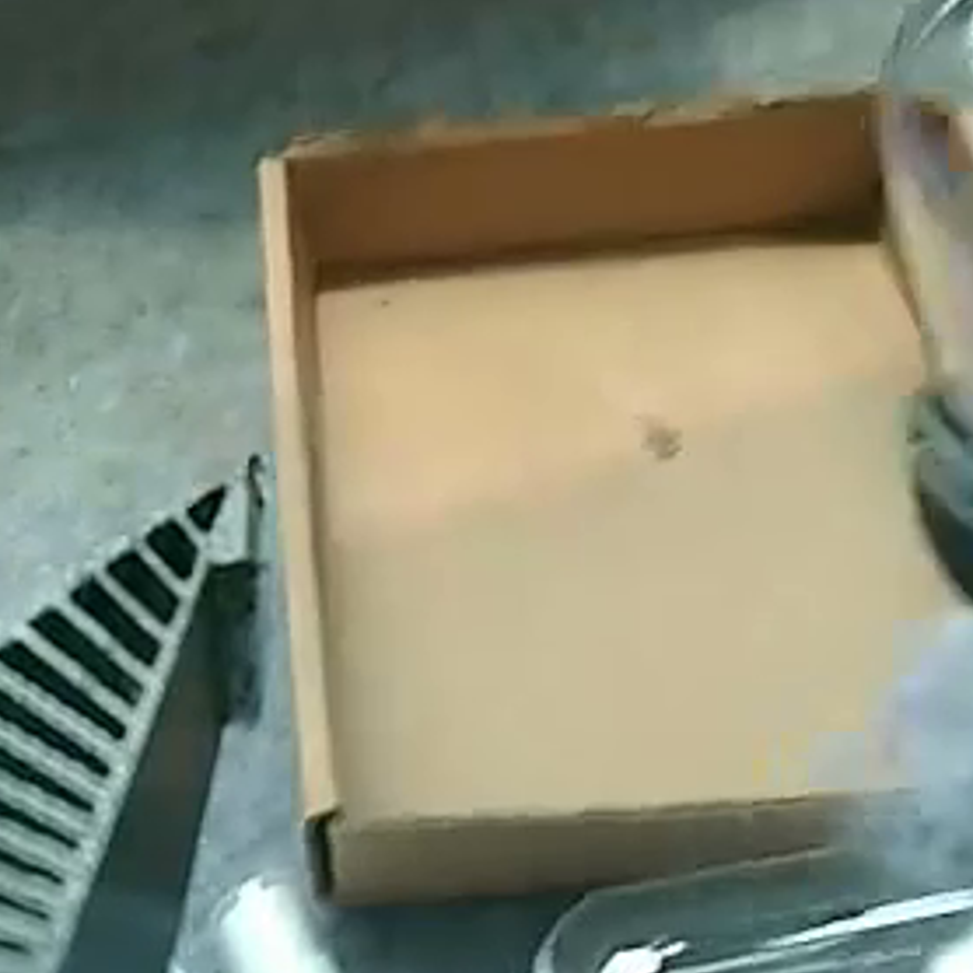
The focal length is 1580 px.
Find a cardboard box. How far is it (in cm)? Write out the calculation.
Position in the image: (610, 572)
Endpoints: (580, 119), (639, 877)
Size in pixels = √((639 − 580)² + (877 − 119)²) = 760 px
Physical size ≈ 16.0 cm
Depth = focal length × physical size / size in pixels = 1580 × 16.0 / 760 = 33.3 cm
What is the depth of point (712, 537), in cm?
33.3
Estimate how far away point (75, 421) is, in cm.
36.4
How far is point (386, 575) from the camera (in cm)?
33.2
